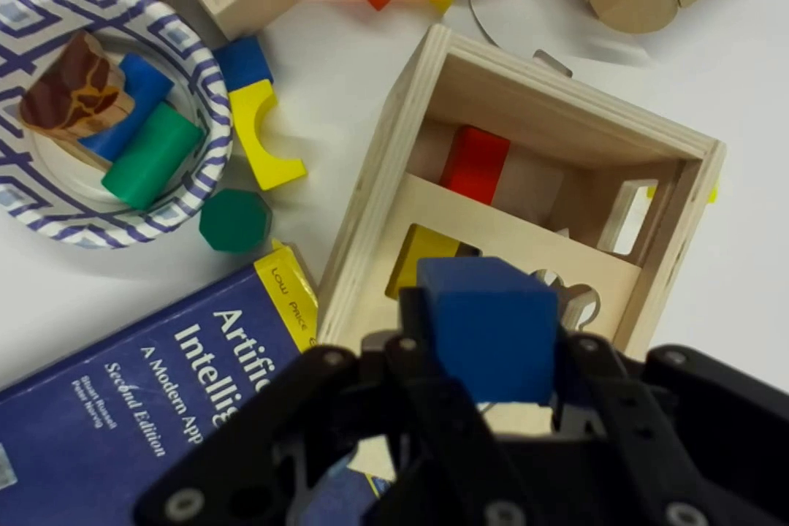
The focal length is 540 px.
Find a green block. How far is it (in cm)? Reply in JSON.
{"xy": [237, 220], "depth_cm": 30.6}
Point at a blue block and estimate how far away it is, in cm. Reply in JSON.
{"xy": [496, 332], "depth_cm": 13.5}
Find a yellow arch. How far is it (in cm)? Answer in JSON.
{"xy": [262, 139], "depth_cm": 34.0}
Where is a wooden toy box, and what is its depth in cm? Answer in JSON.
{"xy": [380, 183], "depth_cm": 21.2}
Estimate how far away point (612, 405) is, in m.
0.098
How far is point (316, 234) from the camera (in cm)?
35.1
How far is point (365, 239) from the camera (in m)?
0.214
